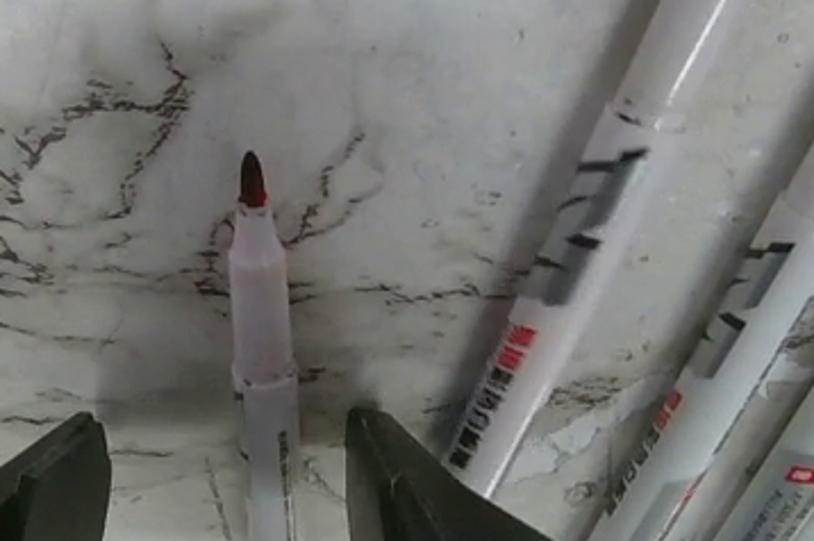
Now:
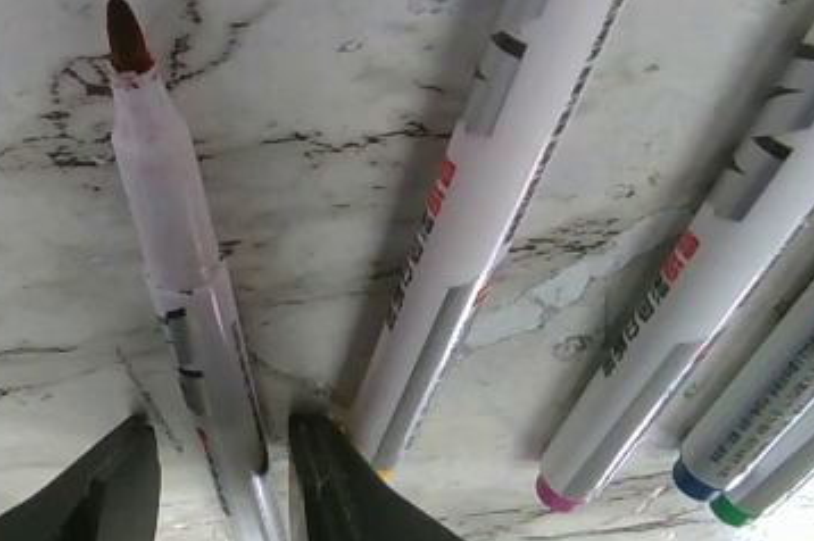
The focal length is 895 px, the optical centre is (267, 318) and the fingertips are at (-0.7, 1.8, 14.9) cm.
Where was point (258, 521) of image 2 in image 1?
out of view
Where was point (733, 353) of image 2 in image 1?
[714, 512]
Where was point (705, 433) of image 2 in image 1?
out of view
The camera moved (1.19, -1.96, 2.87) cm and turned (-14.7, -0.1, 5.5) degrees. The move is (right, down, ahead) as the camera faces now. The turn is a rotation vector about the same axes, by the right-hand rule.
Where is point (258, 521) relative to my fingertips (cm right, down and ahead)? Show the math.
Same point in image 1: out of view, so can't triangulate
Estimated depth ≈ 15.5 cm
Right of the camera = (x - centre x) * depth / focal length = (258 - 267) * 15.5 / 895 = -0.2 cm
Down from the camera = (y - centre y) * depth / focal length = (521 - 318) * 15.5 / 895 = 3.5 cm
Offset = (right, down, depth) - fingertips = (-0.2, 3.5, 15.5) - (-0.7, 1.8, 14.9) = (0.5, 1.7, 0.6) cm
Is that point where the fingertips would close? maybe
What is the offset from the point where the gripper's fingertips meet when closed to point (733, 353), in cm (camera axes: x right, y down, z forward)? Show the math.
Same point in image 1: (714, 512)
Lens distortion: small
With the camera's turn undone = (714, 512) rotated by (14.7, 0.1, -5.5) degrees = (714, 237)
Disparity in y = 237 - 353 = -116 px
Pixels from centre = 237 - 318 = -81 px
Depth = (focal length * move down - pixels from centre * move ahead) / disparity = (895 * (-1.96) - (-81) * 2.87) / (-116) = (-1754.2 - (-232.47)) / (-116) = -1521.73 / (-116) = 13.1 cm
Right of the camera = (x - centre x) * depth / focal length = (733 - 267) * 13.1 / 895 = 6.8 cm
Down from the camera = (y - centre y) * depth / focal length = (353 - 318) * 13.1 / 895 = 0.5 cm
Offset = (right, down, depth) - fingertips = (6.8, 0.5, 13.1) - (-0.7, 1.8, 14.9) = (7.5, -1.3, -1.8) cm
Is that point where the fingertips would close? no
